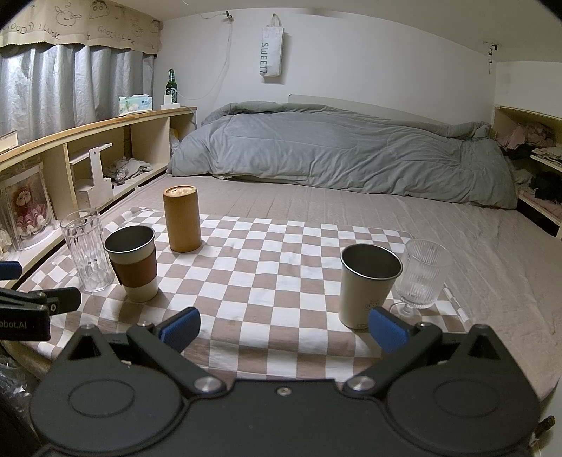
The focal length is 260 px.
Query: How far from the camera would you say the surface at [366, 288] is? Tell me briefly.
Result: About 30.7 centimetres.
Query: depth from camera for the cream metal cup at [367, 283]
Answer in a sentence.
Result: The depth is 30.2 centimetres.
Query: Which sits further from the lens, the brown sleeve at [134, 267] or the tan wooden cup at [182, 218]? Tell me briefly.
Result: Probably the tan wooden cup.
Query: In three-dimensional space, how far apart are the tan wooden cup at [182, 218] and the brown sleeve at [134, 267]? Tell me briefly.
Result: Looks like 16.7 centimetres.
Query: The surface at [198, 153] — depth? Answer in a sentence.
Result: It's roughly 110.3 centimetres from the lens.
